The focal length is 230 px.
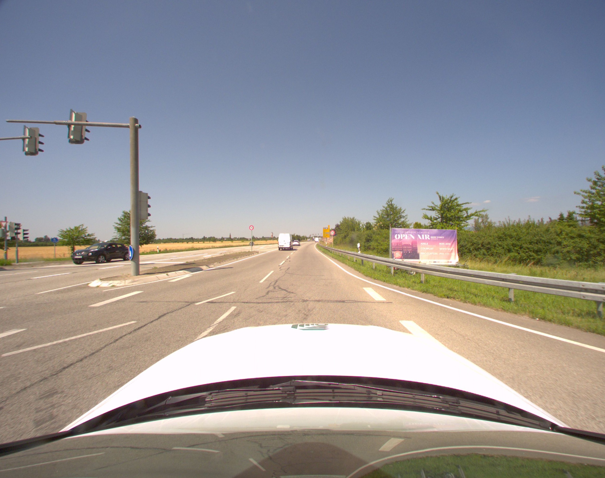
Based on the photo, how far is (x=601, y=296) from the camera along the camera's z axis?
3.86 m

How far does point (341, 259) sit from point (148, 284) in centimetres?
1291

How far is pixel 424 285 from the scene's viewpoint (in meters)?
7.07

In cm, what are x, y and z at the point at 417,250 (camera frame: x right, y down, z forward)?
(547, 62, 1115)

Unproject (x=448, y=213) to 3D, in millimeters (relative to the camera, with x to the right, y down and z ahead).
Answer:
(12625, -2100, 20197)

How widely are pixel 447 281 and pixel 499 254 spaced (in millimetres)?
10532

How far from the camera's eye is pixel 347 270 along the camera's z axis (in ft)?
36.5

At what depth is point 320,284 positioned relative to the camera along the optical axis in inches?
305

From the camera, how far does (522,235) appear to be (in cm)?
1465

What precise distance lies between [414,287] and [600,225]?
1510cm

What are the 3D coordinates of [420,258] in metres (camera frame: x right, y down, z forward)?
(5.56, 1.03, 11.10)

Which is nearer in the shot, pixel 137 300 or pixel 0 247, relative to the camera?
pixel 137 300

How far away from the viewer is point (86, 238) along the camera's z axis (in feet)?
116

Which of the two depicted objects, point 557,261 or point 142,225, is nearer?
point 557,261

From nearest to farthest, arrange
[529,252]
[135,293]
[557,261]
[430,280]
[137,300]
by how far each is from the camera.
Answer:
[137,300], [135,293], [430,280], [557,261], [529,252]

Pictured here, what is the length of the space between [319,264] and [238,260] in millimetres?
7109

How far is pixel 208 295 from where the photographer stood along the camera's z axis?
6.42 metres

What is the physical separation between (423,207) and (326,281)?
16.8 metres

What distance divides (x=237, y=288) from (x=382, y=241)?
2040 cm

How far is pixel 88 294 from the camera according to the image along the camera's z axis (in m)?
6.60

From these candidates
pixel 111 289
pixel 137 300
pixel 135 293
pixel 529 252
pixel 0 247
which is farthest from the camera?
pixel 0 247

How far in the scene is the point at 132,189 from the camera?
29.4 feet
